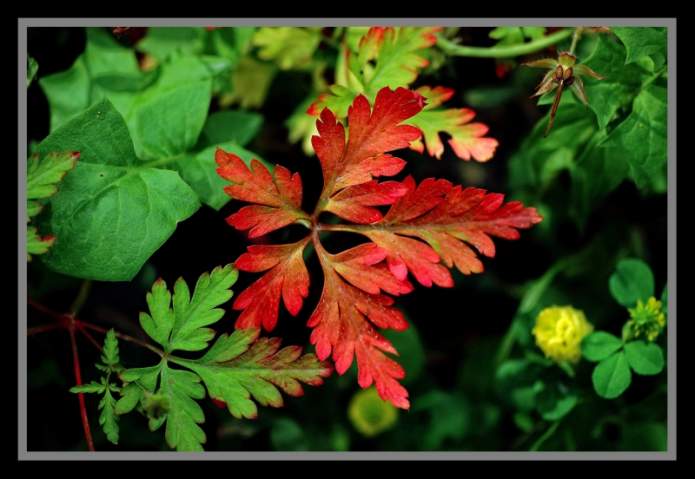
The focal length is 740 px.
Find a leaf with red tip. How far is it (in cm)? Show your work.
Position in the image: (256, 371)
Endpoints: (187, 366), (331, 371)
Size in pixels = sqrt((331 - 187)**2 + (371 - 366)**2) = 144 px
Actual size ~ 2.6 cm
Distance from the camera = focal length * actual size / size in pixels = 740 * 2.6 / 144 = 13.4 cm
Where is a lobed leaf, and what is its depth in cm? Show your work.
Position in the image: (446, 228)
Endpoints: (359, 232), (536, 211)
Size in pixels = sqrt((536 - 359)**2 + (232 - 211)**2) = 178 px
Actual size ~ 3.3 cm
Distance from the camera = focal length * actual size / size in pixels = 740 * 3.3 / 178 = 13.7 cm
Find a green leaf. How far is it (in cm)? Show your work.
Position in the image: (109, 200)
Endpoints: (101, 101), (116, 280)
Size in pixels = sqrt((116 - 101)**2 + (280 - 101)**2) = 180 px
Actual size ~ 3.3 cm
Distance from the camera = focal length * actual size / size in pixels = 740 * 3.3 / 180 = 13.6 cm
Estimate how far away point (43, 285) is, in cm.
16.4
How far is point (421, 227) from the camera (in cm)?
13.6
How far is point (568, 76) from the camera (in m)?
0.131
